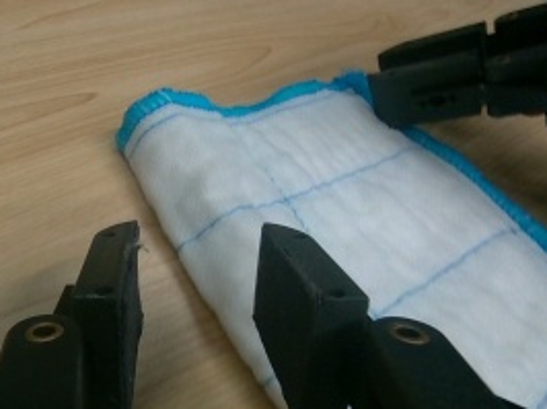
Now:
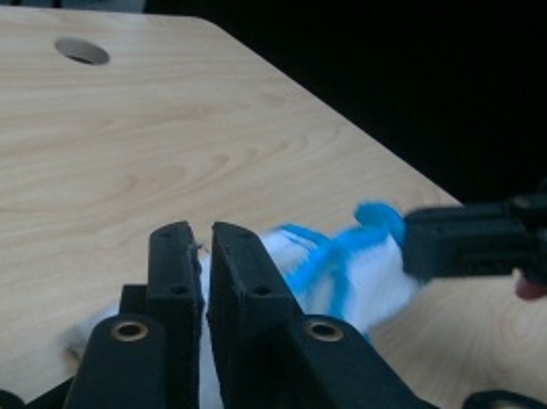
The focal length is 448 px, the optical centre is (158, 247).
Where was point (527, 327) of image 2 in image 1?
out of view
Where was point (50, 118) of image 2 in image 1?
[184, 49]
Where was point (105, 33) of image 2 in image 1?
out of view
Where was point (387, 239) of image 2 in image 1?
moved
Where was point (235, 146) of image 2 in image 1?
hidden
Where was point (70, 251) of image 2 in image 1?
hidden
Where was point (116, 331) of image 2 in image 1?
on the gripper
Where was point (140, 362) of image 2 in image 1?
on the gripper
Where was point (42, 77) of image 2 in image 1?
out of view
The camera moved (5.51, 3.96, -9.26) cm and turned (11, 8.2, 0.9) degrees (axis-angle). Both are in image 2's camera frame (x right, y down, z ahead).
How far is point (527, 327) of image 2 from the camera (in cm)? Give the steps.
Match in image 1: out of view, so can't triangulate
Estimated depth: about 31.2 cm
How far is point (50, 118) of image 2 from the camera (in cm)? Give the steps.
Match in image 1: (184, 49)
Lens distortion: small
Corrected for the turn = (184, 49) rotated by (-11, -8.2, -0.9) degrees = (118, 145)
Parallax in x = 118 - 50 = 68 px
Pixels from centre = 118 - 158 = -40 px
Depth = (focal length * move right - pixels from centre * move ahead) / parallax = (448 * 5.51 - (-40) * (-9.26)) / 68 = (2468.48 - 370.4) / 68 = 2098.08 / 68 = 30.9 cm
